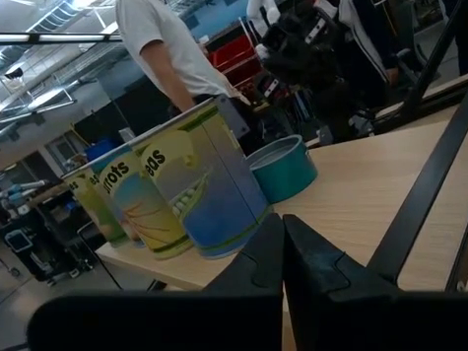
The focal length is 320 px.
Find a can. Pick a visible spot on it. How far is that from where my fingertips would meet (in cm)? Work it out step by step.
Where the fingertips would meet: at (287, 232), depth: about 11.0 cm
Can: at (125, 182), depth: about 24.6 cm
Ahead = object depth - fingertip depth = 24.6 - 11.0 = 13.6 cm
Right of the fingertips: about -11.3 cm
Down from the fingertips: about -1.4 cm
Straight-line distance = sqrt(ahead^2 + right^2 + down^2) = sqrt(13.6^2 + (-11.3)^2 + (-1.4)^2) = 17.7 cm
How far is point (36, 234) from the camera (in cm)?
366.1
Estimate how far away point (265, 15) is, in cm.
247.7
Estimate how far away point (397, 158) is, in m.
0.241
